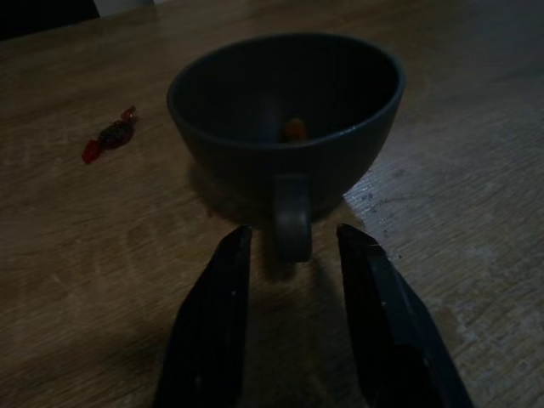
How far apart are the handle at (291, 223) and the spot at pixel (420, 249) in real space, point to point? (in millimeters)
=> I'd say 76 mm.
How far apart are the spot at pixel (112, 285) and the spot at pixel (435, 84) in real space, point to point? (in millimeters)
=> I'd say 254 mm.
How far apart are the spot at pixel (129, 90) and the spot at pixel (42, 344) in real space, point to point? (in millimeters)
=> I'd say 235 mm.
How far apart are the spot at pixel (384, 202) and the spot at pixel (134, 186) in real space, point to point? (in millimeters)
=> I'd say 144 mm.
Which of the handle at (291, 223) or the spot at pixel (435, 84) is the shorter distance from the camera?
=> The nearer one is the handle at (291, 223).
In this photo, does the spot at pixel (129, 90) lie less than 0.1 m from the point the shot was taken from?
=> nope
